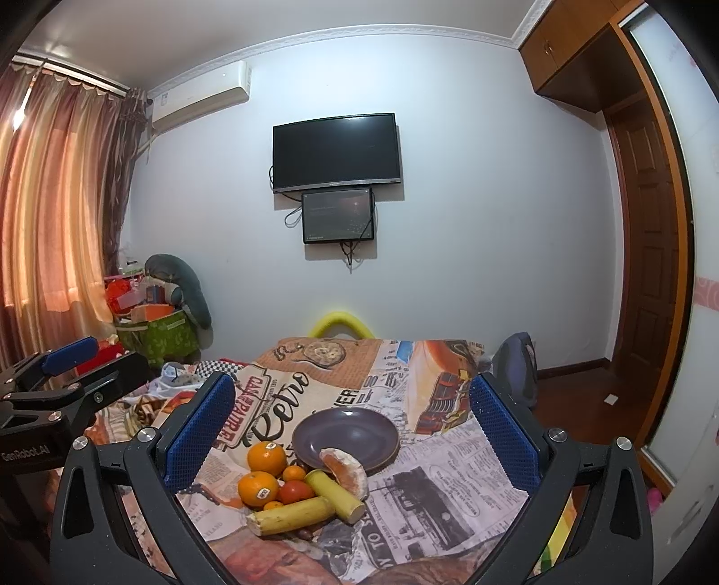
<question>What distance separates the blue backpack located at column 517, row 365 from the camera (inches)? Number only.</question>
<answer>52.5</answer>
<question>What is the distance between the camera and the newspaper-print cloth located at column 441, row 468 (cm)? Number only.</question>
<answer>38.2</answer>
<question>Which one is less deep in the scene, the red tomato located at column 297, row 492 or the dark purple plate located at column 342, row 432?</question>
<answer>red tomato</answer>
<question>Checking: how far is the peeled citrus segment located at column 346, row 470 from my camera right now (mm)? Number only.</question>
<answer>359</answer>
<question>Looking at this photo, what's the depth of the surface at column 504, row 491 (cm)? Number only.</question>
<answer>29.7</answer>
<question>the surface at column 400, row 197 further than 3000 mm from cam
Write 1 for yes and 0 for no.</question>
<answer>0</answer>
